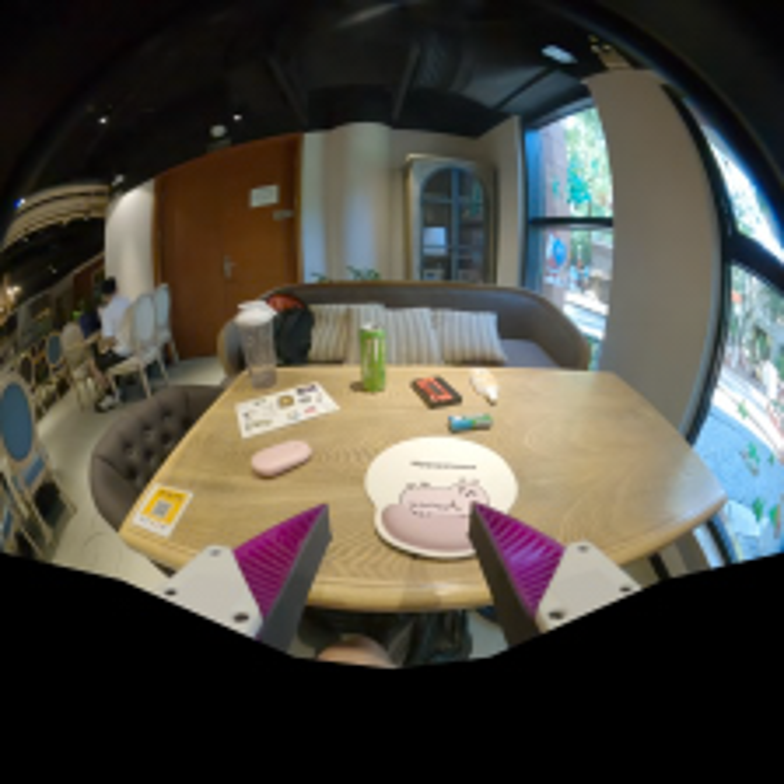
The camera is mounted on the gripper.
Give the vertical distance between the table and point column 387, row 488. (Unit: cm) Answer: 0.0
